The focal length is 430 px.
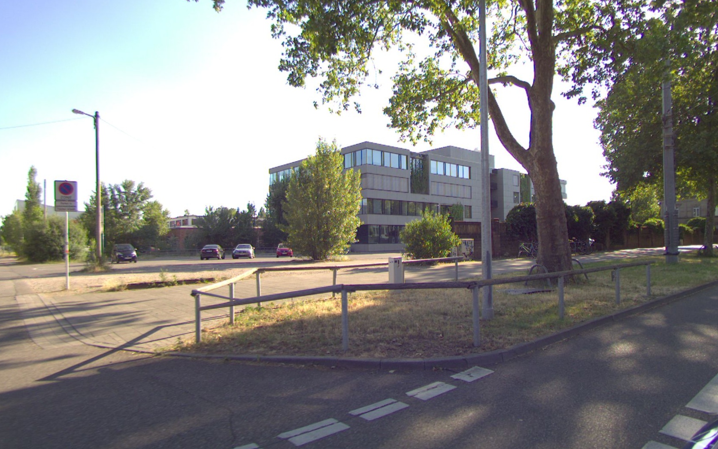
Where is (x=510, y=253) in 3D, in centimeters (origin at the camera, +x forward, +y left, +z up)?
(2667, -951, -173)

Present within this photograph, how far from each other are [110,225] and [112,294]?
4789cm

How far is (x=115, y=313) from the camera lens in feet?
29.2

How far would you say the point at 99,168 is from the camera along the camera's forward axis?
2354 centimetres

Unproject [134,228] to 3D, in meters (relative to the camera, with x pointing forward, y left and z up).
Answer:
(54.68, 28.77, -0.49)

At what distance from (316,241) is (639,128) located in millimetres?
22981

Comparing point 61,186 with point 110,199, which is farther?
point 110,199

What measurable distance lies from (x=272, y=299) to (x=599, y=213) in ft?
121

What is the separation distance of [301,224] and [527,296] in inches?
947

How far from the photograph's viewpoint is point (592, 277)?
13214 millimetres

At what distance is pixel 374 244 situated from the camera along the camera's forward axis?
221ft

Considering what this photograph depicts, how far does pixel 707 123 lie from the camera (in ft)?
81.1

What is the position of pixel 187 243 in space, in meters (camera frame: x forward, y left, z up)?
(60.74, 24.38, -2.64)

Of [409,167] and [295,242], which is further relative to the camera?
[409,167]

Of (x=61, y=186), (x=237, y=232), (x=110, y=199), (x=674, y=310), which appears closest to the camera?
(x=674, y=310)

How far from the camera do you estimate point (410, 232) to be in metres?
21.3

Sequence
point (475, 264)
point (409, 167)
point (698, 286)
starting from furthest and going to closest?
point (409, 167), point (475, 264), point (698, 286)

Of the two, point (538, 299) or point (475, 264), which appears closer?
point (538, 299)

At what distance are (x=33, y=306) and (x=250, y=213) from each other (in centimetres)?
5695

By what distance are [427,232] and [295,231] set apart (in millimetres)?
15481

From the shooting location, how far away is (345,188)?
108 ft

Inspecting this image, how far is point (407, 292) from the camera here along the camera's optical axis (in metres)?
10.5

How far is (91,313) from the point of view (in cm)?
904
